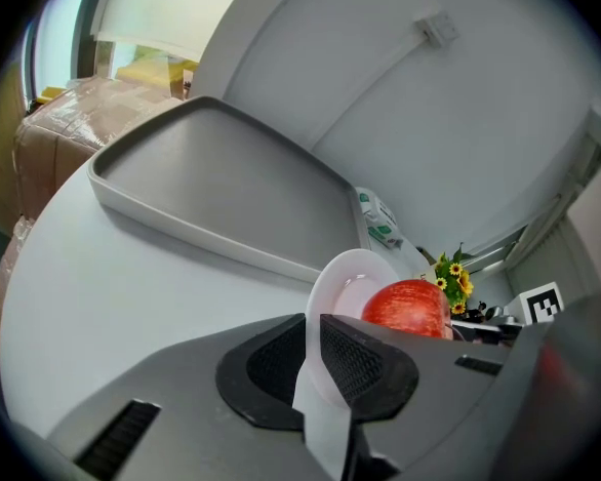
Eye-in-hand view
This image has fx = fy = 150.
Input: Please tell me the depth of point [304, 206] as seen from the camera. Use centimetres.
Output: 24.6 centimetres
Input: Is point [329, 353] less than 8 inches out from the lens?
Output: Yep
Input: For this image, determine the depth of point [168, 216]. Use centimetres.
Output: 10.2 centimetres
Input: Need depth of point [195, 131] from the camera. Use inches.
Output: 7.1 inches
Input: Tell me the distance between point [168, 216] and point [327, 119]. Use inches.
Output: 17.6 inches
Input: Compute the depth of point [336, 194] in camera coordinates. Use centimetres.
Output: 32.8 centimetres
